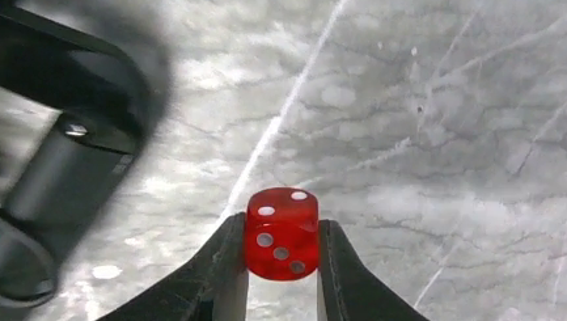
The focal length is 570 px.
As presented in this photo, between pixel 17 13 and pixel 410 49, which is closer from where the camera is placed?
pixel 17 13

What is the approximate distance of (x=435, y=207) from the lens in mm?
185

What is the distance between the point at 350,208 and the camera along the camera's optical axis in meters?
0.185

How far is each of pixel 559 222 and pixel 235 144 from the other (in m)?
0.112

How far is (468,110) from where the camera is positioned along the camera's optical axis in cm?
17.1

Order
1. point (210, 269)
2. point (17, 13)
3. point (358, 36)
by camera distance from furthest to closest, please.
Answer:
point (358, 36)
point (17, 13)
point (210, 269)

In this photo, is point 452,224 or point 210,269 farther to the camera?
point 452,224

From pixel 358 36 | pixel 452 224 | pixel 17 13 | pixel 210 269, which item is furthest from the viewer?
pixel 452 224

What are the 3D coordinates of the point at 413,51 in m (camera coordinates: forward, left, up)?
(0.164, -0.038, 0.032)

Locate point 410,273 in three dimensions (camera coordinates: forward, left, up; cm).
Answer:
(19.6, -4.4, -3.9)

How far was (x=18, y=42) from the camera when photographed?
0.127 meters

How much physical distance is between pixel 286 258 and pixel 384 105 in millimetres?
76

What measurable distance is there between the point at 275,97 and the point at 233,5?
0.095ft

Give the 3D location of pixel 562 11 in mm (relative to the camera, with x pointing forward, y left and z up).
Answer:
(159, -80, 43)

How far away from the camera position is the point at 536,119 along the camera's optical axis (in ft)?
0.566

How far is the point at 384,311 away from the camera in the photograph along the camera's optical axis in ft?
0.280

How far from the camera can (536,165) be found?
0.179 metres

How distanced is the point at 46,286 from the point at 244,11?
0.097 metres

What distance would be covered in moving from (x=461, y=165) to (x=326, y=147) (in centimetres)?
4.4

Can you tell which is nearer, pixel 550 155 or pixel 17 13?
pixel 17 13

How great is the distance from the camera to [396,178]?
0.181 metres

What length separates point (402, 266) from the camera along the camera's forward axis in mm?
194

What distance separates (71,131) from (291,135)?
0.063m
